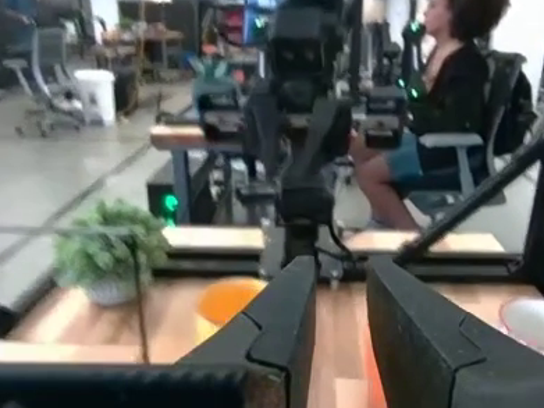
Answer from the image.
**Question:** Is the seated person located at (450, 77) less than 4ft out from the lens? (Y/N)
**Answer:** N

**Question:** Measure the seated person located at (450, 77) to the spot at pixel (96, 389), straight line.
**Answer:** Around 6.1ft

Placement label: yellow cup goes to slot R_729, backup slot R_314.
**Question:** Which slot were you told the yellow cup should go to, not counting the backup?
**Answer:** Slot R_729

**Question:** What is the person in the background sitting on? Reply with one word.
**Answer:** Chair

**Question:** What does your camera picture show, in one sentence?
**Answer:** It shows a robot gripper above a wooden table with a plant and some colourful items, in a workspace with robotic equipment and a seated person behind.

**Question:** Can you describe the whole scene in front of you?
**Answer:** My dark gripper fingers reach over a wooden tabletop that holds a leafy green plant in a pale pot, a yellow-orange cup-like object, something orange-red partly hidden by a finger, and a white rounded item at the right edge. Beyond the table is dark robotic equipment with small green lights. Further back is an office or lab space with a person sitting in a chair, another empty chair and a white bin.

